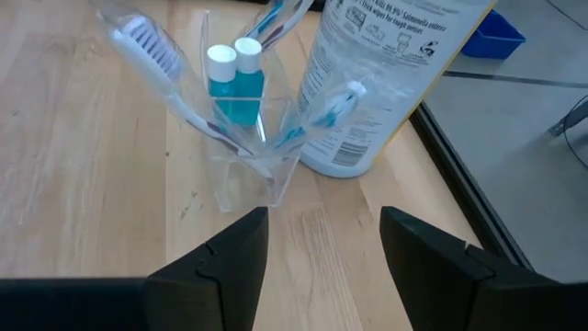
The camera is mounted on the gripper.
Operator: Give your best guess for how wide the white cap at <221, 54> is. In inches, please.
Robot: about 0.9 inches
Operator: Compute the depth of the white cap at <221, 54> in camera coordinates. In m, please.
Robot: about 0.227 metres
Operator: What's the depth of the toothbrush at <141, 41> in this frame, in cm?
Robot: about 11.3 centimetres
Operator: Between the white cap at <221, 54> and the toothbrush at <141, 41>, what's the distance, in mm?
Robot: about 120 millimetres
